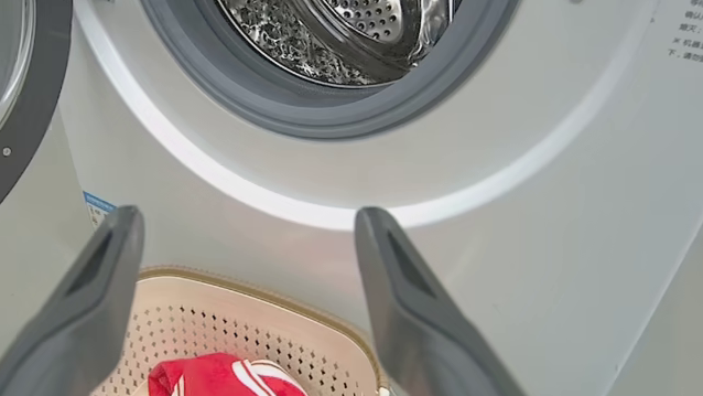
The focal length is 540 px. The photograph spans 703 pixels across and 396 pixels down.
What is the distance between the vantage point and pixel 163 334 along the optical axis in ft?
1.797

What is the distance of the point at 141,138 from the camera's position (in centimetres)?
51.6

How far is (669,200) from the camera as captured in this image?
351mm

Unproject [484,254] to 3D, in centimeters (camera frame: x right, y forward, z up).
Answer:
(9.2, 41.9, -4.0)

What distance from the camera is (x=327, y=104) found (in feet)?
1.446

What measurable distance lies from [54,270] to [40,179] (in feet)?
0.843

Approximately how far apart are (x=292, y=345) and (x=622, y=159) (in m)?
0.319

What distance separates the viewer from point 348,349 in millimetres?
495

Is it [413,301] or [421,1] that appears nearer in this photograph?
[413,301]

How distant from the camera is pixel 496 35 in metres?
0.361

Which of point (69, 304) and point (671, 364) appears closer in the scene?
point (69, 304)

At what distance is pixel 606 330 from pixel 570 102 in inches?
6.47

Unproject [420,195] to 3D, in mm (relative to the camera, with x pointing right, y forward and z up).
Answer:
(49, 436, 2)

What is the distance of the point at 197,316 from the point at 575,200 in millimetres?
359

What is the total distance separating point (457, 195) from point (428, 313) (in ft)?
1.105

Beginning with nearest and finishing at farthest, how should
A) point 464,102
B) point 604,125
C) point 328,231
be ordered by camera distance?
point 604,125 < point 464,102 < point 328,231

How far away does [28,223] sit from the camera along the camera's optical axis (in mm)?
780

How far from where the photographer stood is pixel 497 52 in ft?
1.198

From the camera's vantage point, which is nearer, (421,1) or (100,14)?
(100,14)

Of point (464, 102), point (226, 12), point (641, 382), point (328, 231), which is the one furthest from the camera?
point (641, 382)

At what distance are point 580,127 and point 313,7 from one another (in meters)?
0.560

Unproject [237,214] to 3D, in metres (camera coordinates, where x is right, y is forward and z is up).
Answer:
(-0.109, 0.508, -0.014)

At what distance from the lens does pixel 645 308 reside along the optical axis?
0.393 meters
